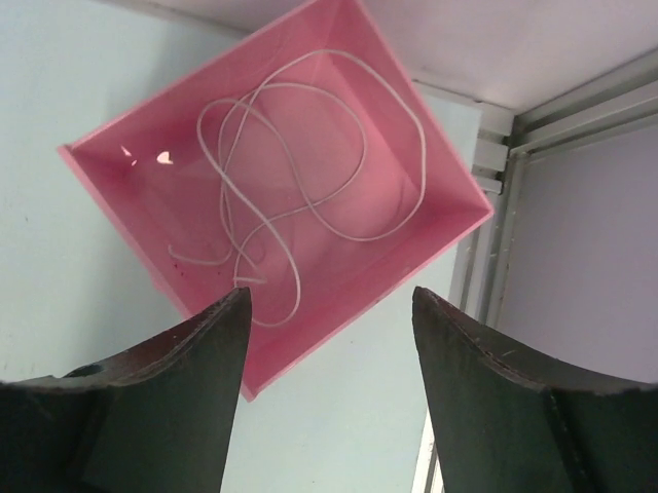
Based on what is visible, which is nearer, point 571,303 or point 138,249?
point 138,249

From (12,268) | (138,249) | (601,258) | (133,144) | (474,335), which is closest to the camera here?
(474,335)

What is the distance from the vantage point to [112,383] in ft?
0.21

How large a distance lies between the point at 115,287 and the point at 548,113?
33.7 centimetres

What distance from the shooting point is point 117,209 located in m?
0.19

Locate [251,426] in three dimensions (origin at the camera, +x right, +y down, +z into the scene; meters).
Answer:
(-0.056, 0.121, 0.272)

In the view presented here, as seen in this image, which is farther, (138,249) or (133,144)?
(133,144)

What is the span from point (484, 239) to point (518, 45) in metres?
0.14

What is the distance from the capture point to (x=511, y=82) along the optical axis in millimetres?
293

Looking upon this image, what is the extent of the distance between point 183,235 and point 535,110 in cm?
28.5

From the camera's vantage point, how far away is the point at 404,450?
294mm

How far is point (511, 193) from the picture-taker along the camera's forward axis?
1.121 feet

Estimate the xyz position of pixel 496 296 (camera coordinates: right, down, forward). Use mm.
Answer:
(139, 40, 343)

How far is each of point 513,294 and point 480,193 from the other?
14.9 centimetres

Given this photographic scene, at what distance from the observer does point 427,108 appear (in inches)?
8.57

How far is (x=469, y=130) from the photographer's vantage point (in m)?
0.30

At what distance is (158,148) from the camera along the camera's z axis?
0.806 feet

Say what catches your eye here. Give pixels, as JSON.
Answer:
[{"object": "pink box", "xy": [124, 195]}]
